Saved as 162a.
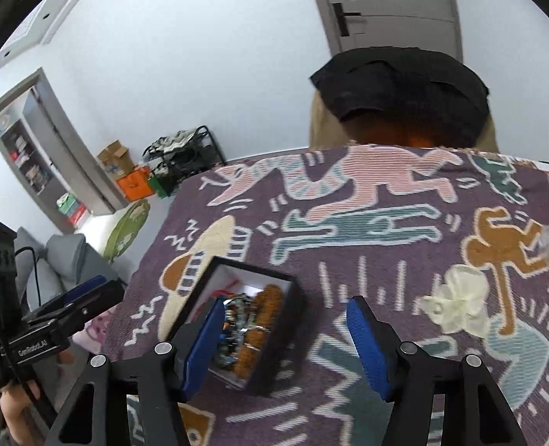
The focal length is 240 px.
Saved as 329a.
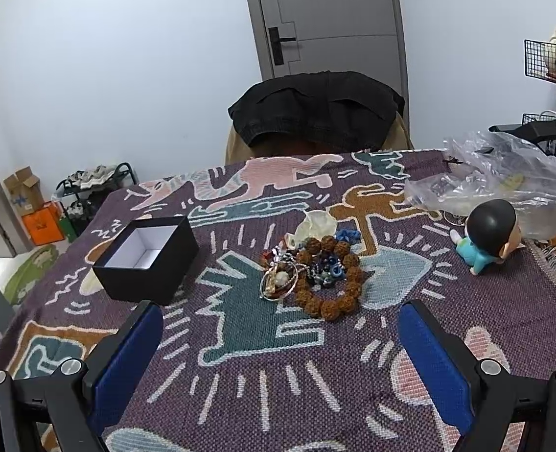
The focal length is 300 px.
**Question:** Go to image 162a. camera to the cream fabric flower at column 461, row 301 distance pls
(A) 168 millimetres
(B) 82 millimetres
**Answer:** A

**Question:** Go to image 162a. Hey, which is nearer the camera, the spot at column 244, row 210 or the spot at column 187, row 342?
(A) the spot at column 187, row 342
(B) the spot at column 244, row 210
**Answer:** A

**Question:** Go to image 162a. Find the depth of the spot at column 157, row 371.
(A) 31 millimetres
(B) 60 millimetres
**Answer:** B

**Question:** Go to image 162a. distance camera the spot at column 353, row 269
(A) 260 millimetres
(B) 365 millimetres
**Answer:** A

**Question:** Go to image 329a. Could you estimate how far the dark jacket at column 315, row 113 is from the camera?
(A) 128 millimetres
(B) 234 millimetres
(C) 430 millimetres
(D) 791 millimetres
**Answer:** D

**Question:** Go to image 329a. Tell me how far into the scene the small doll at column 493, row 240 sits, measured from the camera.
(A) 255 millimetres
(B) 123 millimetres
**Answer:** A

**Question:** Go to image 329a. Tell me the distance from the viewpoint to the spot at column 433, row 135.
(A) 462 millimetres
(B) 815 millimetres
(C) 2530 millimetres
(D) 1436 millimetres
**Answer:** D

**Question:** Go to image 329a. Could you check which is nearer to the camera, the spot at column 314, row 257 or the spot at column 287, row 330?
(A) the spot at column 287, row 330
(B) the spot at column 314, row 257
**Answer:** A

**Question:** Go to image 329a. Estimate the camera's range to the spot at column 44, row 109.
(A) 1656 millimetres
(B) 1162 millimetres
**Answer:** A

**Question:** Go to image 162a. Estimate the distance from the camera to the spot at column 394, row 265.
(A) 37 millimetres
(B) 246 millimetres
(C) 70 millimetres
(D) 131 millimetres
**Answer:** B

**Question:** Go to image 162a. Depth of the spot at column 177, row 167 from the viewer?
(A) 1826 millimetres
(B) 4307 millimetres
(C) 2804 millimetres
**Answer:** A

